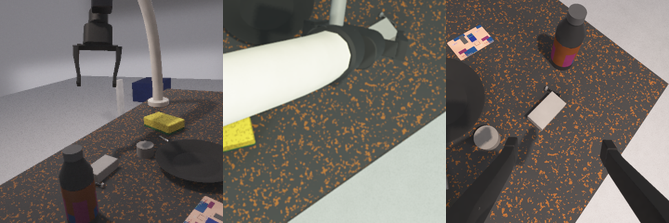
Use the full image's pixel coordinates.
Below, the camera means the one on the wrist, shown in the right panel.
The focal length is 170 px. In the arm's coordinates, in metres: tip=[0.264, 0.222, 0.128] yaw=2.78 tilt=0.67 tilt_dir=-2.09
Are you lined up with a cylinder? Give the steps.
Cylinder: at (487, 137)
Spot straight below the gripper: (542, 155)
Gap right in the image ≈ -0.103 m
Gap up in the image ≈ 0.026 m
Image right, in the arm's axes = (cos(yaw), sin(yaw)) = (cos(2.78), sin(2.78)) = (-0.935, 0.354)
Image up, in the arm's axes = (-sin(yaw), cos(yaw)) = (-0.354, -0.935)
Move = gap right × image right + gap up × image up = -0.103 × (-0.935, 0.354) + 0.026 × (-0.354, -0.935) = (0.087, -0.061) m
Goal = tip + move = (0.264, 0.222) + (0.087, -0.061) = (0.351, 0.161) m
Distance to move = √(0.087² + (-0.061)²) = 0.106 m
Lined up (within 0.02 m)? 0.106 ≥ 0.02, so no
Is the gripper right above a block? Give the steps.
Block: at (546, 111)
Spot straight below the gripper: (542, 155)
Gap right in the image ≈ 0.003 m
Gap up in the image ≈ 0.085 m
Image right, in the arm's axes = (cos(yaw), sin(yaw)) = (cos(2.78), sin(2.78)) = (-0.935, 0.354)
Image up, in the arm's axes = (-sin(yaw), cos(yaw)) = (-0.354, -0.935)
Move = gap right × image right + gap up × image up = 0.003 × (-0.935, 0.354) + 0.085 × (-0.354, -0.935) = (-0.033, -0.078) m
Goal = tip + move = (0.264, 0.222) + (-0.033, -0.078) = (0.231, 0.144) m
Distance to move = √((-0.033)² + (-0.078)²) = 0.085 m
Lined up (within 0.02 m)? 0.085 ≥ 0.02, so no
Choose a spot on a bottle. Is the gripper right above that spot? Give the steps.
Bottle: at (569, 37)
Spot straight below the gripper: (542, 155)
Gap right in the image ≈ 0.030 m
Gap up in the image ≈ 0.194 m
Image right, in the arm's axes = (cos(yaw), sin(yaw)) = (cos(2.78), sin(2.78)) = (-0.935, 0.354)
Image up, in the arm's axes = (-sin(yaw), cos(yaw)) = (-0.354, -0.935)
Move = gap right × image right + gap up × image up = 0.030 × (-0.935, 0.354) + 0.194 × (-0.354, -0.935) = (-0.097, -0.171) m
Goal = tip + move = (0.264, 0.222) + (-0.097, -0.171) = (0.167, 0.051) m
Distance to move = √((-0.097)² + (-0.171)²) = 0.197 m
Lined up (within 0.02 m)? 0.197 ≥ 0.02, so no
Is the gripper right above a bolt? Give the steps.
Bolt: at (550, 90)
Spot straight below the gripper: (542, 155)
Gap right in the image ≈ 0.012 m
Gap up in the image ≈ 0.136 m
Image right, in the arm's axes = (cos(yaw), sin(yaw)) = (cos(2.78), sin(2.78)) = (-0.935, 0.354)
Image up, in the arm's axes = (-sin(yaw), cos(yaw)) = (-0.354, -0.935)
Move = gap right × image right + gap up × image up = 0.012 × (-0.935, 0.354) + 0.136 × (-0.354, -0.935) = (-0.059, -0.123) m
Goal = tip + move = (0.264, 0.222) + (-0.059, -0.123) = (0.205, 0.099) m
Distance to move = √((-0.059)² + (-0.123)²) = 0.136 m
Lined up (within 0.02 m)? 0.136 ≥ 0.02, so no
